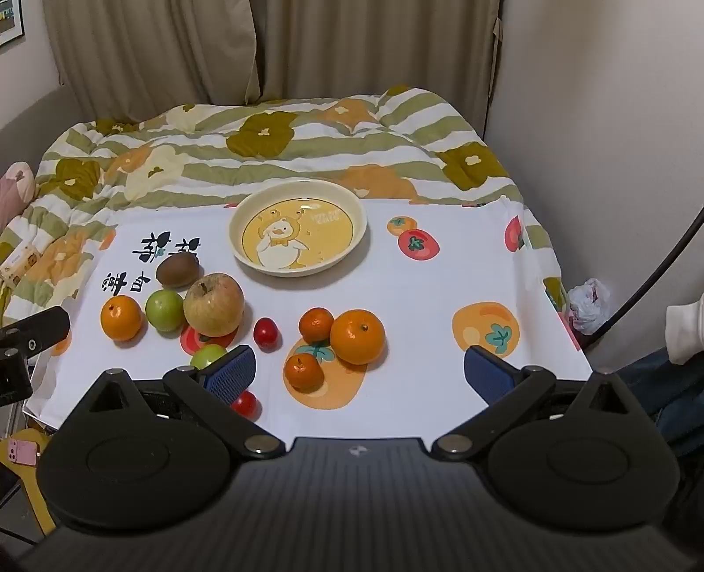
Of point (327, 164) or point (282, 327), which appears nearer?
point (282, 327)

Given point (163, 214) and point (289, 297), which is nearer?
point (289, 297)

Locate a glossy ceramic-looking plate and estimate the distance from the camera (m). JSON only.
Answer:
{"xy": [297, 269], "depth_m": 0.384}

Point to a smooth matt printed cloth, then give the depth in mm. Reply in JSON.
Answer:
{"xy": [423, 299], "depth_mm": 400}

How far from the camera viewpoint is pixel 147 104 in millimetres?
1246

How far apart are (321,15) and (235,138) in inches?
25.34

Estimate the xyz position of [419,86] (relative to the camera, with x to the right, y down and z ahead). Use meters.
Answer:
(0.289, -0.843, 1.316)

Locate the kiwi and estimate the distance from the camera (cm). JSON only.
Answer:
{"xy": [178, 269], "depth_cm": 38.9}

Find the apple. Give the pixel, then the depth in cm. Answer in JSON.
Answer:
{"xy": [214, 305], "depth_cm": 32.0}

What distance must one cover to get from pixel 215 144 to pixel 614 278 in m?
1.30

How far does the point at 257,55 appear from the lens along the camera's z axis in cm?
107.9

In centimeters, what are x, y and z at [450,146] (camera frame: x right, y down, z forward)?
(31.1, -41.0, 100.2)

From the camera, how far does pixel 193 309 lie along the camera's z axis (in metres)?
0.32

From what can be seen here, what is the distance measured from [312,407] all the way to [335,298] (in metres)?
0.14

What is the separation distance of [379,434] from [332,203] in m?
0.35

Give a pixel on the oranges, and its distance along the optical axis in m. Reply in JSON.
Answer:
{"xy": [357, 337], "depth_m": 0.318}

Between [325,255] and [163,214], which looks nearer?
[325,255]

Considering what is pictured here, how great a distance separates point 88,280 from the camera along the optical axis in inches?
15.84

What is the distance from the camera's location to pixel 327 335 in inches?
13.65

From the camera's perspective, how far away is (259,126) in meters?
1.04

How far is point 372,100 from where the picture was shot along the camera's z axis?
125.1cm

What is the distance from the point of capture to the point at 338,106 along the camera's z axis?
1156mm
